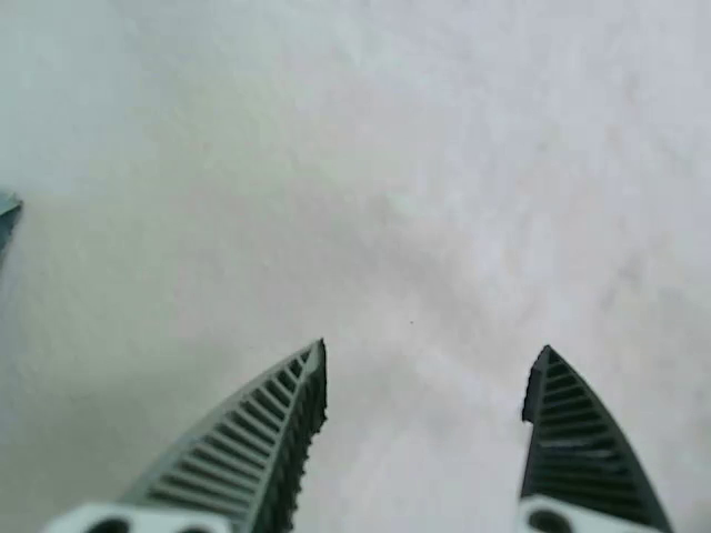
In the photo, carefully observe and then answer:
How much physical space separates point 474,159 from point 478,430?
84 mm

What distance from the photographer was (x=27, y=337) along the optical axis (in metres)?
0.168

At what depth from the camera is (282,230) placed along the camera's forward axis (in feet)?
0.533

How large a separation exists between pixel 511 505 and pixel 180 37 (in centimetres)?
18.4

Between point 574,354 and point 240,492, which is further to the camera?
point 574,354

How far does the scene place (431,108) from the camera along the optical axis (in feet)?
0.525

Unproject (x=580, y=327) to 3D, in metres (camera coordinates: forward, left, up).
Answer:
(0.153, -0.068, -0.018)

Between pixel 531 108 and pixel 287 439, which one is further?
pixel 531 108

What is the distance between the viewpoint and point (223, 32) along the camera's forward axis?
16.7cm

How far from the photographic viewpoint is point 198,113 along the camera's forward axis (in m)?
0.167

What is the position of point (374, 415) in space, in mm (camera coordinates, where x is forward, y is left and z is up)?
(157, -6, -46)

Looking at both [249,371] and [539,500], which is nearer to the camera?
[539,500]

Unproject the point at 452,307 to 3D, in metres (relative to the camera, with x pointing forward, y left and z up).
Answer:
(0.157, -0.030, -0.012)

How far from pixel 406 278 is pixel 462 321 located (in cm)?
2.2

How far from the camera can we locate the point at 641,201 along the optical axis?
15.3 centimetres

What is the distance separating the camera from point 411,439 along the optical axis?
0.156 m

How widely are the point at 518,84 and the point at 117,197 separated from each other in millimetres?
135

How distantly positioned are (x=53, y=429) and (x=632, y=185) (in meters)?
0.200

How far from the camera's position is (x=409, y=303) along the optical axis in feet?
0.518

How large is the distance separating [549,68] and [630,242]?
0.059 metres

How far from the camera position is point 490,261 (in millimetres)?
156
